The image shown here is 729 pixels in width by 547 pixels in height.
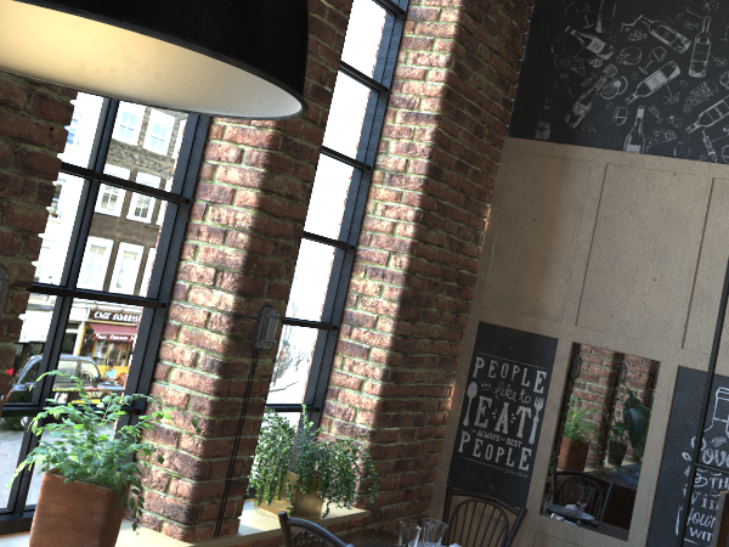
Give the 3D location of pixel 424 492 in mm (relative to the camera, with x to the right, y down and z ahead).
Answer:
(269, 987, 5014)

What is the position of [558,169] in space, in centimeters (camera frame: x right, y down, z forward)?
(89, -48, 501)

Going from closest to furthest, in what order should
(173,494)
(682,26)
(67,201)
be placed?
(67,201) < (173,494) < (682,26)

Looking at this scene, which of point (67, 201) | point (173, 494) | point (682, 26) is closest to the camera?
point (67, 201)

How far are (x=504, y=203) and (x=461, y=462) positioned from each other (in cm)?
121

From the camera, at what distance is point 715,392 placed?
4.64 meters

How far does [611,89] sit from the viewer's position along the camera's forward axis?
16.3ft

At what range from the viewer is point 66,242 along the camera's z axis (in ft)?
9.82

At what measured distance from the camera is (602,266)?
4.88 metres

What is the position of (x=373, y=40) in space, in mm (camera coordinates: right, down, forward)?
(38, -967, 4403)

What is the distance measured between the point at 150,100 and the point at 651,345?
3.76 meters

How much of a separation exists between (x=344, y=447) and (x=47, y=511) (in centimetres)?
176

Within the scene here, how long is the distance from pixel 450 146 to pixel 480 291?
2.76 feet

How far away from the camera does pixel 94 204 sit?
3029 mm

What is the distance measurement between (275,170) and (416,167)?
3.90 feet

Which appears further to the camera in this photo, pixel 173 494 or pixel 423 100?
pixel 423 100

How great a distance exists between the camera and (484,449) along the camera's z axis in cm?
503

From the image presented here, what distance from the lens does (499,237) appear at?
5099 millimetres

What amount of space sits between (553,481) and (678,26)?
2101 millimetres

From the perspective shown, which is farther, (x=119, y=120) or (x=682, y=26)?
(x=682, y=26)

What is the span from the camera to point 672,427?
4.70 metres

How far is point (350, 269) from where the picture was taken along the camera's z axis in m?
4.50
